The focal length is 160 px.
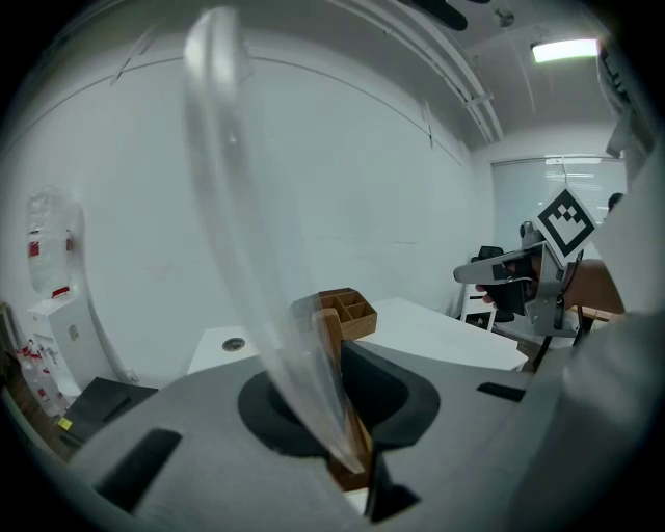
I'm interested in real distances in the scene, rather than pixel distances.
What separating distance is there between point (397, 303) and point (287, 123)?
108.0 centimetres

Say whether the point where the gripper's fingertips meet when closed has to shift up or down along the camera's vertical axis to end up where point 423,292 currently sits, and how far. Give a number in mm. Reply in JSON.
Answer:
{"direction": "down", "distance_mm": 193}

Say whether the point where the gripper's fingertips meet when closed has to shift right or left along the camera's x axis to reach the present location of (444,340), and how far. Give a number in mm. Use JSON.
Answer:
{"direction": "right", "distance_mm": 357}

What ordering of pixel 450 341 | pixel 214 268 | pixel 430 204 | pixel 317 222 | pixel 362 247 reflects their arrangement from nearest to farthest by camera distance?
1. pixel 450 341
2. pixel 214 268
3. pixel 317 222
4. pixel 362 247
5. pixel 430 204

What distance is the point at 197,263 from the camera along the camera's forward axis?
1.779 ft

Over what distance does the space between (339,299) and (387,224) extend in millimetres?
700

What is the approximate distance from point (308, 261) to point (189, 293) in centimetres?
56.6

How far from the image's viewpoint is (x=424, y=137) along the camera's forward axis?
1.111 metres

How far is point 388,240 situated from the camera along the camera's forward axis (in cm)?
101.2

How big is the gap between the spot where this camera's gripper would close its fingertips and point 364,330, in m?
0.400

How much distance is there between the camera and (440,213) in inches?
51.51

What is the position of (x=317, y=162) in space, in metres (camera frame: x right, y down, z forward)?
(-0.086, -0.530, 0.719)

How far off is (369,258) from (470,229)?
1933 mm

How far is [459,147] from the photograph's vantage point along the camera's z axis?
4.964 feet

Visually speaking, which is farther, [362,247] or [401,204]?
[401,204]

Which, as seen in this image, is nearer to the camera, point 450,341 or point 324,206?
point 450,341

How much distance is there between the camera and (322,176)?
744 mm

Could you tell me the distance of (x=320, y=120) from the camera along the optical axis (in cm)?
68.2

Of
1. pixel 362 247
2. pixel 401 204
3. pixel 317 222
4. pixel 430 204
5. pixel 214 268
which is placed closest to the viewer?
pixel 214 268

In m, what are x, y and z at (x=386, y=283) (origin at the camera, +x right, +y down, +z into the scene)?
(0.359, 0.121, 1.056)

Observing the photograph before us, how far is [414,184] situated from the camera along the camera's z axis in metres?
1.082

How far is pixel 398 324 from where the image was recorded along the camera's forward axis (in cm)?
55.3

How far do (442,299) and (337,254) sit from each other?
1471 millimetres

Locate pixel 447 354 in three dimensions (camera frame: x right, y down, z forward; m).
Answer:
(0.327, 0.259, 0.361)

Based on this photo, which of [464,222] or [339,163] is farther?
[464,222]

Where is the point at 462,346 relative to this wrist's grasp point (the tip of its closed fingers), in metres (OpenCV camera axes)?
(0.400, 0.204, 0.274)

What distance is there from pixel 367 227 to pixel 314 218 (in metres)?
0.337
